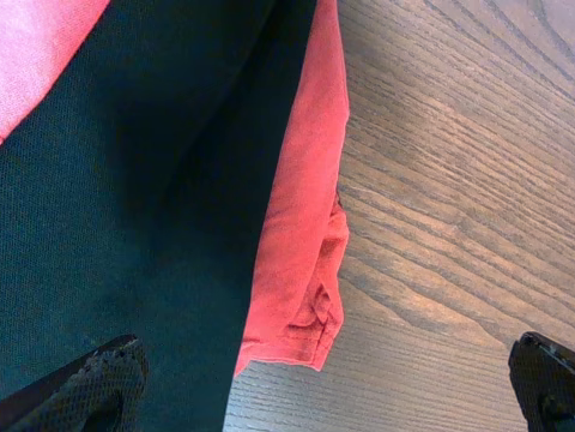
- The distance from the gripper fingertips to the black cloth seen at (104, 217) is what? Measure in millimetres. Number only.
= 119
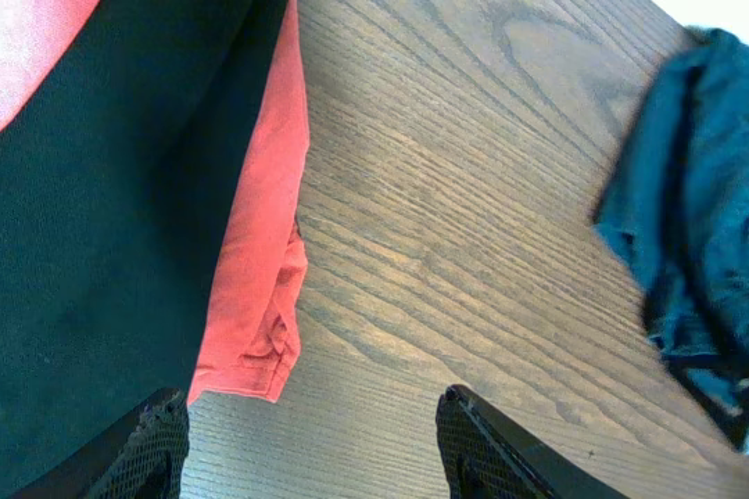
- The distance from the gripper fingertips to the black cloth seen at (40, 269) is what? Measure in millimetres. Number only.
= 152
